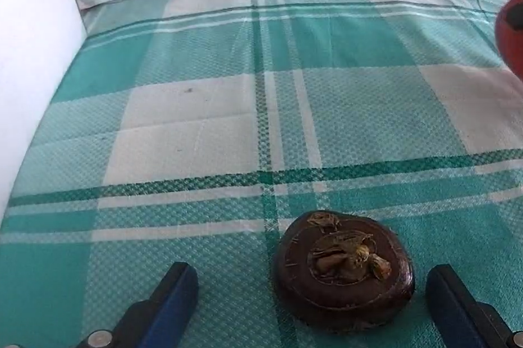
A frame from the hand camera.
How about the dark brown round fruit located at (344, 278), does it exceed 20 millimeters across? Yes.
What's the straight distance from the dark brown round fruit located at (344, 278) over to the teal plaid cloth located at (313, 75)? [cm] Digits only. 12.9
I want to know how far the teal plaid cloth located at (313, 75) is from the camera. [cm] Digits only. 19.3
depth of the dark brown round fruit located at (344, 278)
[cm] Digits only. 9.9
